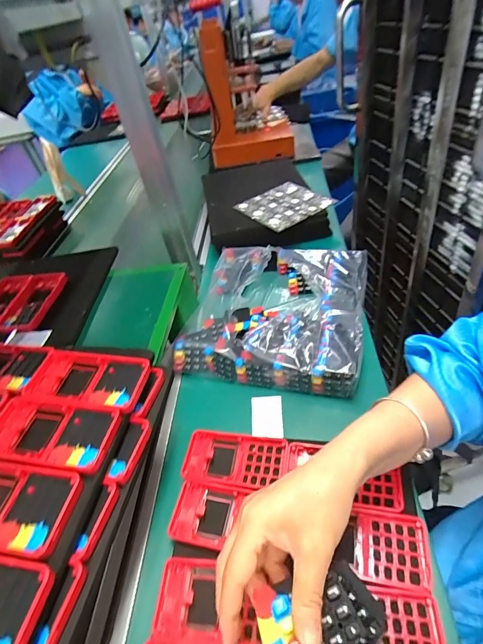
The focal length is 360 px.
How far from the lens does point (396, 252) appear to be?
0.876 meters

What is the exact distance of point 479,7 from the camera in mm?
487

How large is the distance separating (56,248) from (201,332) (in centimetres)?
76.9

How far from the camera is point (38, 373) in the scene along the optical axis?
40.4cm

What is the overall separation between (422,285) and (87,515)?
2.431ft

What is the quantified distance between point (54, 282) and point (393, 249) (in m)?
0.748

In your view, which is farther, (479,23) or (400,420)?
(479,23)

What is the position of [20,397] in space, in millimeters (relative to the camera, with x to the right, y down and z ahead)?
(-229, 79, 376)

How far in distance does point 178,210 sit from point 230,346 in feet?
0.846

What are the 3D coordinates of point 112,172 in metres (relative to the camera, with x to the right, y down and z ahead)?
(-0.421, -0.490, 1.188)

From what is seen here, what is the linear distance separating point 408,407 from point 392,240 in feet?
2.080

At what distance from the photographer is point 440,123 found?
59.3 centimetres

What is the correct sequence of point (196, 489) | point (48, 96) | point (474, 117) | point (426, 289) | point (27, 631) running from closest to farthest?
point (27, 631), point (196, 489), point (474, 117), point (426, 289), point (48, 96)

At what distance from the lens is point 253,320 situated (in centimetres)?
59.2

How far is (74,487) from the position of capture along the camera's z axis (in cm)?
30.0

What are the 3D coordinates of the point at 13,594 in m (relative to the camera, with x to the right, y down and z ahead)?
(-0.158, 0.188, 0.251)

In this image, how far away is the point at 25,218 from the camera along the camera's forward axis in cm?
97.2

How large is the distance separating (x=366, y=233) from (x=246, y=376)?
26.74 inches

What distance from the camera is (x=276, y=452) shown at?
0.437 meters

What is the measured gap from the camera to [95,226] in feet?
4.398

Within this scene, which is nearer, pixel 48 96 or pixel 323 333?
pixel 323 333

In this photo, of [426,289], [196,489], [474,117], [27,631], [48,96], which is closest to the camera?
[27,631]

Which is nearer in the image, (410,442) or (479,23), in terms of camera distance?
(410,442)
